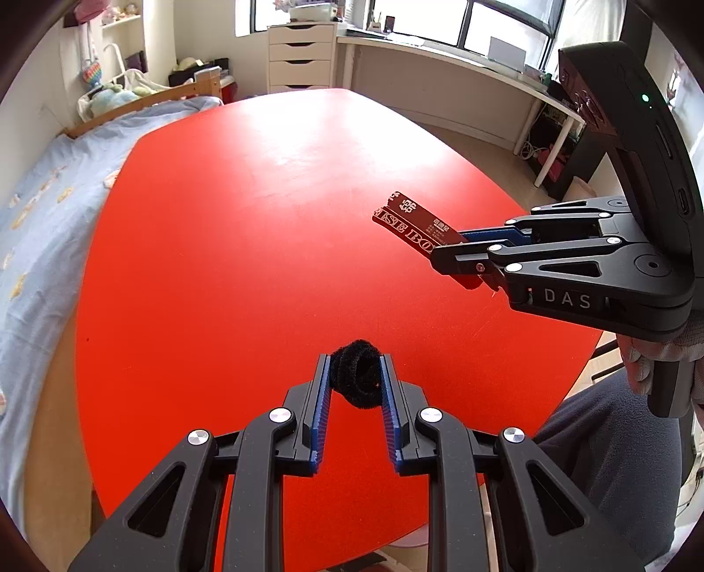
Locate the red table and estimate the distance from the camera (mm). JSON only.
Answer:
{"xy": [264, 220], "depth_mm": 237}

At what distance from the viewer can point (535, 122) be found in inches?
52.25

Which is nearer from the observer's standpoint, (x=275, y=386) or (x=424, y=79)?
(x=275, y=386)

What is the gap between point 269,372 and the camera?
16.2cm

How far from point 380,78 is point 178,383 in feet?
6.61

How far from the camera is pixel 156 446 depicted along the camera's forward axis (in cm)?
12.2

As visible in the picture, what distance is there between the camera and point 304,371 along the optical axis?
165 mm

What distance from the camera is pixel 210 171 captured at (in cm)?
28.2

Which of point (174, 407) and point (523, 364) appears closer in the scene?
point (174, 407)

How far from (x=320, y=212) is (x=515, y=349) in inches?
8.34

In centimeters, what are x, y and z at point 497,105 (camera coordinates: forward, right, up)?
(137.1, 101.5, 137.4)

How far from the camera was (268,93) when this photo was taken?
3.535ft

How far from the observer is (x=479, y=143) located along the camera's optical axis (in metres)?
1.59

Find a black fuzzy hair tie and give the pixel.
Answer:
[358, 375]

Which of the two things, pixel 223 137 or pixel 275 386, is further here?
pixel 223 137

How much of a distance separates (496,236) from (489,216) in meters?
0.16

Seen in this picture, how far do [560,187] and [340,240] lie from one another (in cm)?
177.3

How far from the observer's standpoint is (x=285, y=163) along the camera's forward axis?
0.971ft

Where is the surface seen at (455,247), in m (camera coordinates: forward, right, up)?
(0.146, 0.058, 0.029)
